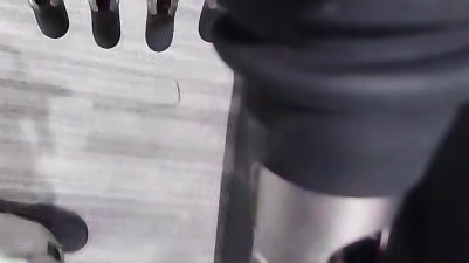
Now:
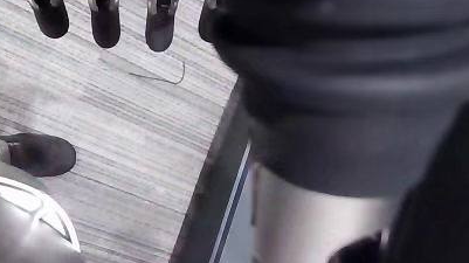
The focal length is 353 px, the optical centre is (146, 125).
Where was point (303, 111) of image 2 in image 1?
on the gripper
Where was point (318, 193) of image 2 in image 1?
on the gripper
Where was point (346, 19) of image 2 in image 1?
on the gripper
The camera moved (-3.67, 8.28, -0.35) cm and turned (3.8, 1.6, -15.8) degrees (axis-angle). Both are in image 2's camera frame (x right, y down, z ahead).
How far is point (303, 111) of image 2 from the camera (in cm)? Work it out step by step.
In image 1: it moves with the camera, so can't triangulate
Depth ≈ 6.5 cm
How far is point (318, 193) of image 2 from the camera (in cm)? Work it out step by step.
In image 1: it moves with the camera, so can't triangulate
Depth ≈ 7.3 cm
